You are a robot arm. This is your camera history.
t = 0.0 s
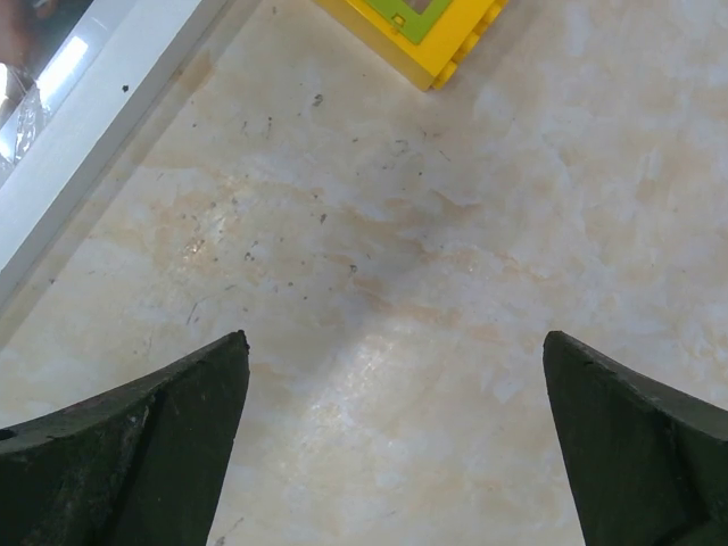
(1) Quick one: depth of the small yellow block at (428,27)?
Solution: About 20.3 centimeters
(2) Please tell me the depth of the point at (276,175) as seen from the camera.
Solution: About 24.2 centimeters
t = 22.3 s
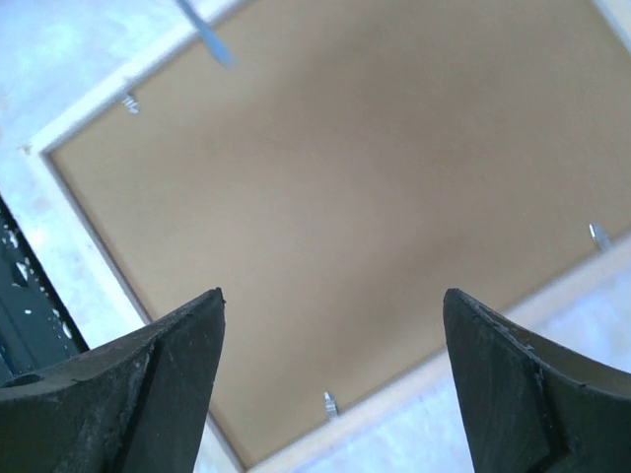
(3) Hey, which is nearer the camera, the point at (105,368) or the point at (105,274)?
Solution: The point at (105,368)
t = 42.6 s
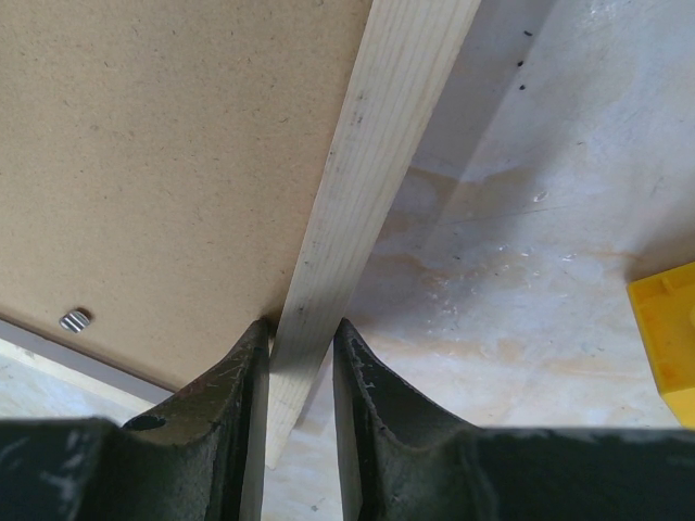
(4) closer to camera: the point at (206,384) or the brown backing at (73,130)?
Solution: The point at (206,384)
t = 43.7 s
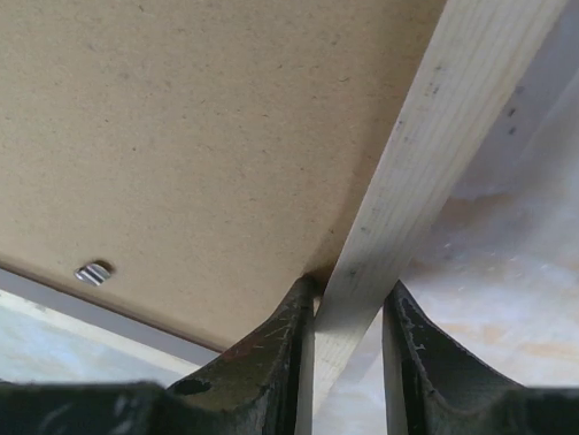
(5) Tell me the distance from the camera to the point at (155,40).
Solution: About 11.5 centimeters
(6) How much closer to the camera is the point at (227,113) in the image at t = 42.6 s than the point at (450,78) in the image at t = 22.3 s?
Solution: 19.7 centimeters
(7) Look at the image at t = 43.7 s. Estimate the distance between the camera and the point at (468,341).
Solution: About 16.0 centimeters
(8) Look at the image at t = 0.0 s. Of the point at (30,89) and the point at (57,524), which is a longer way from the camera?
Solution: The point at (30,89)
